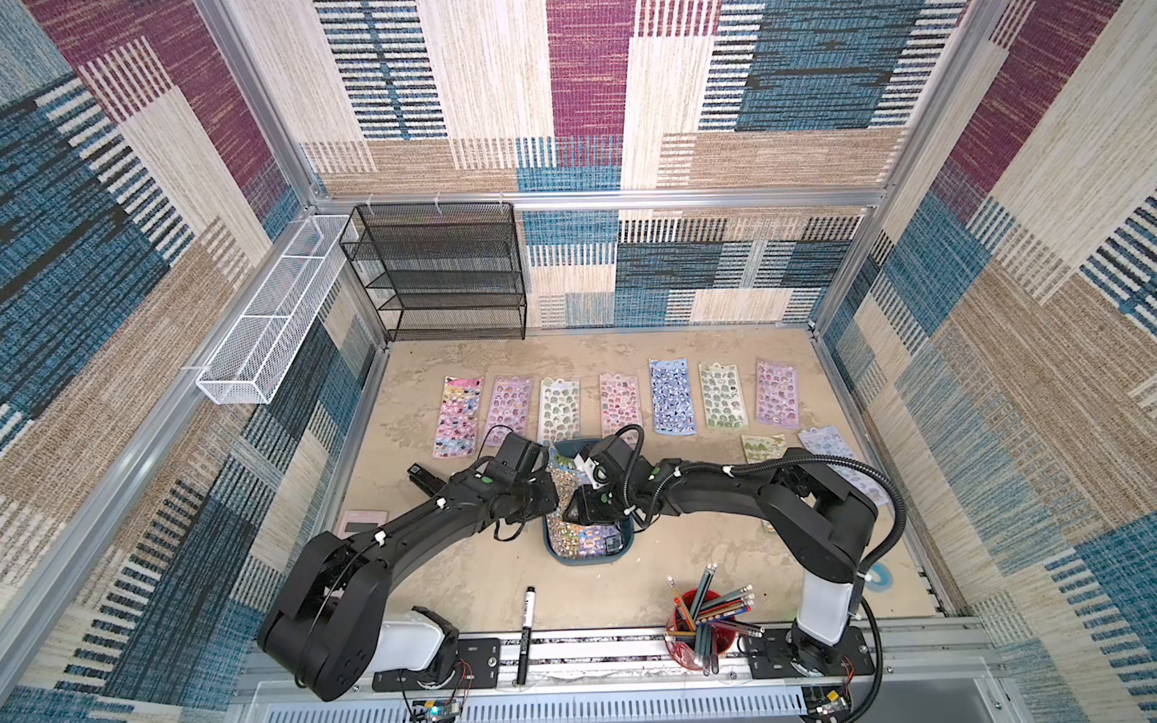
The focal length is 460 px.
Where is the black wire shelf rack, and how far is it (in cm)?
(426, 271), 112.1 cm
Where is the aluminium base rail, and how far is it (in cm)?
(576, 666), 75.7 cm
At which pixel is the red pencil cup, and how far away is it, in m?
(701, 627), 0.725 m
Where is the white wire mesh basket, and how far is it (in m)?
(256, 355), 0.728 m
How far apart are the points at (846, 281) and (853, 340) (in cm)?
14.6
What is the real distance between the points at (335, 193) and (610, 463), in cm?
78.9
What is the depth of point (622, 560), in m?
0.855
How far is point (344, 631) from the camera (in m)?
0.418
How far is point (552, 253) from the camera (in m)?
1.096
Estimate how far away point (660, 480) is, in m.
0.677
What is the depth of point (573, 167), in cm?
92.2
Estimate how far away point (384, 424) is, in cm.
105.1
